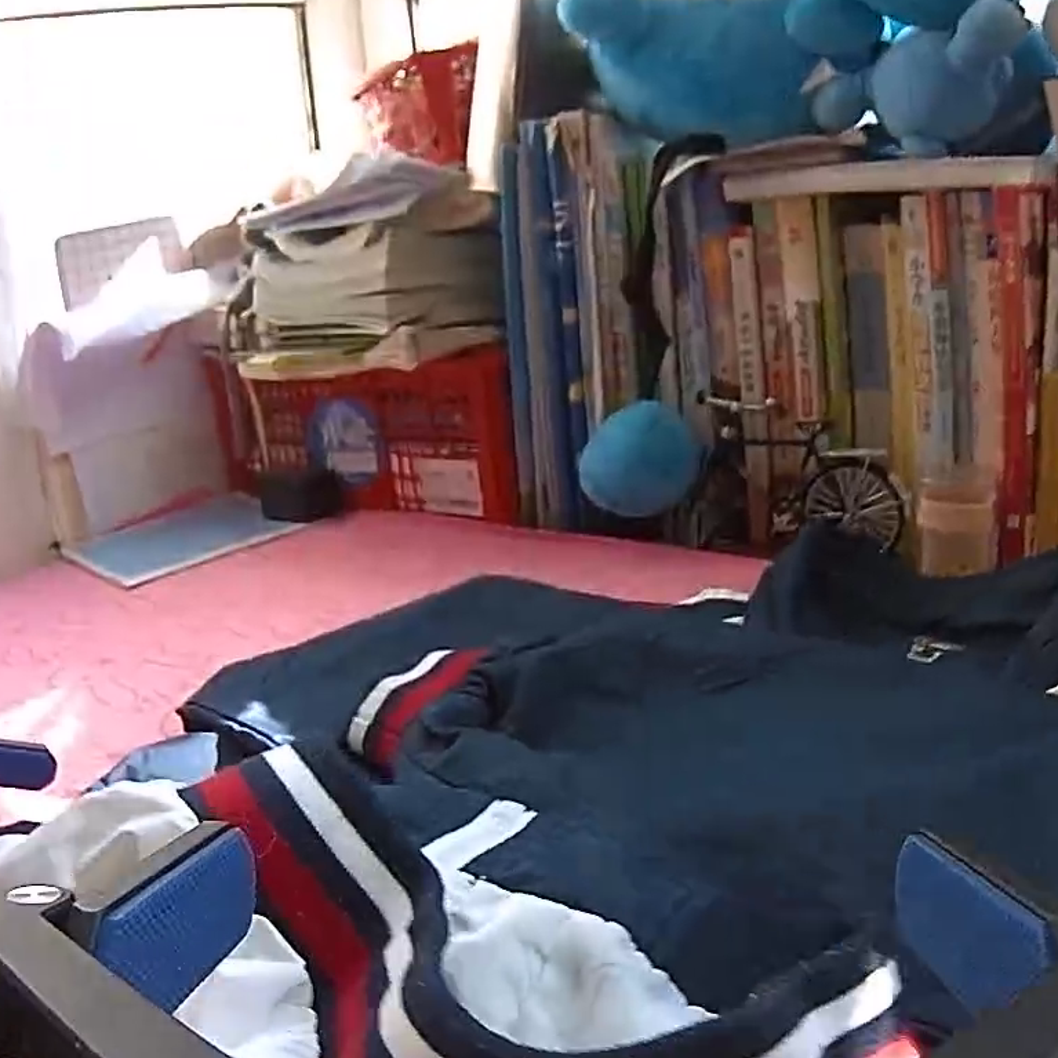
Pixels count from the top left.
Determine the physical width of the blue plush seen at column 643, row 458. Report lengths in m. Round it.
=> 0.08
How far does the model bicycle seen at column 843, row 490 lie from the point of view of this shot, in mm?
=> 630
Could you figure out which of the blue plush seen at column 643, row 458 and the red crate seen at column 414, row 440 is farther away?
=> red crate
